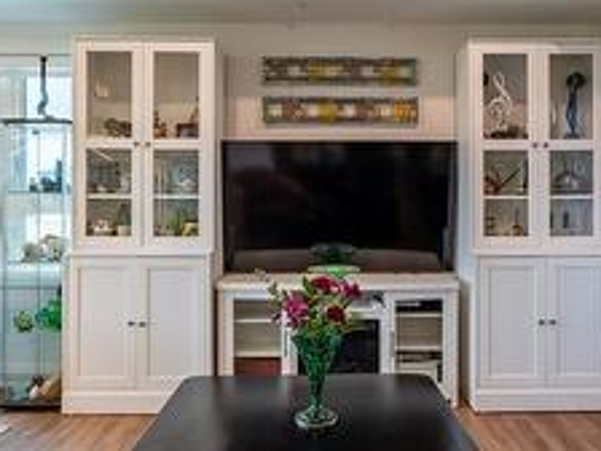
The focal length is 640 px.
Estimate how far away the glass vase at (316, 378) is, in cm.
224.0
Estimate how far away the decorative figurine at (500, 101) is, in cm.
393.0
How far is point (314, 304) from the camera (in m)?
2.21
